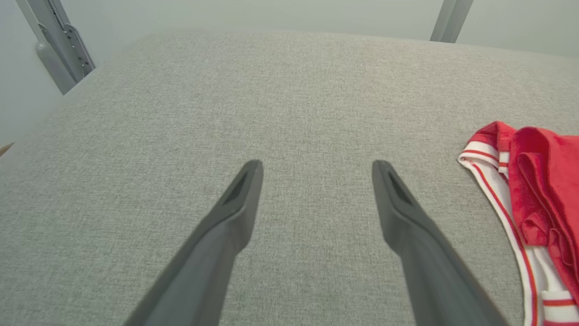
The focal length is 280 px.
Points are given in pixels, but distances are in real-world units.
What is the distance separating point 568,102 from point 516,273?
0.254 m

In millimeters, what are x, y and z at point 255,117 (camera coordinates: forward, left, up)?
(258, 31, 43)

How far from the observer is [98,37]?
0.749m

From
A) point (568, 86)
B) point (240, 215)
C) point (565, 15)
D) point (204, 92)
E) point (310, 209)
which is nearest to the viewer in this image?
point (240, 215)

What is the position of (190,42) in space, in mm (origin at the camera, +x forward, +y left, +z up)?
(382, 138, 169)

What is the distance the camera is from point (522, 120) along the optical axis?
256 millimetres

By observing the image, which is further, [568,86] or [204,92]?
[568,86]

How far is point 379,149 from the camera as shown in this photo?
0.229 metres

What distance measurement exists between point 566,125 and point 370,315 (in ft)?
0.945

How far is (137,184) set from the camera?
0.691ft

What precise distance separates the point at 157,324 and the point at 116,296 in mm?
138

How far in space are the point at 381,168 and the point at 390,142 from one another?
15.3cm

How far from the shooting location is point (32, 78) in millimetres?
605

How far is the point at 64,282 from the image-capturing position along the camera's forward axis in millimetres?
169

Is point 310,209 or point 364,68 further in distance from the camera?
point 364,68

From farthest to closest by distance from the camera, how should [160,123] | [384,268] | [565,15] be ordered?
[565,15]
[160,123]
[384,268]

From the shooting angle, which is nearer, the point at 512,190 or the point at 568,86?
the point at 512,190

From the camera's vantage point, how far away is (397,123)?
0.822 feet

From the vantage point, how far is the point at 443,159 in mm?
223

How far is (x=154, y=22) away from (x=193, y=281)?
823 mm

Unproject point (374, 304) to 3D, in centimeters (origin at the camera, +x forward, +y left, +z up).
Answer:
(16.0, -5.0, -8.4)

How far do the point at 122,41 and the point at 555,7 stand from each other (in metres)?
1.130

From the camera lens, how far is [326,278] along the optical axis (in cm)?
16.8
